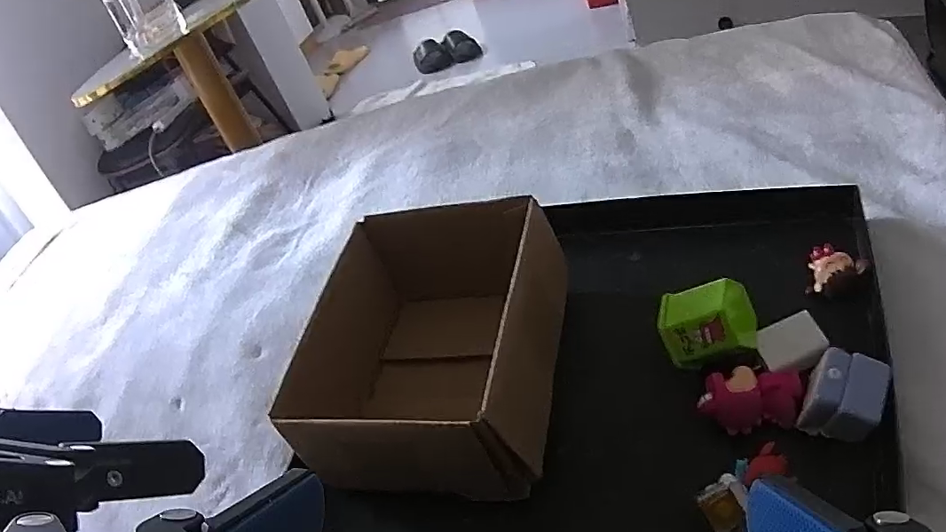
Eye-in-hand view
Given the open empty cardboard box at column 435, row 353, is the small doll left or right of it in the image?
1. right
2. left
1
Is the white block at column 791, row 340 found to the left or right of the open empty cardboard box at column 435, row 353 in this wrist-cam image?
1. right
2. left
1
If the grey-lilac block at column 847, row 393 stays put, does the open empty cardboard box at column 435, row 353 need a nudge closer to the camera or farther from the camera to meet it?
1. farther
2. closer
2
right or left: where does the open empty cardboard box at column 435, row 353 have to go to get to the grey-lilac block at column 847, row 393?
1. right
2. left
1
Which way must the green cube at column 705, row 323 move to be centred horizontally in the photo, right or left?
1. left
2. right
1
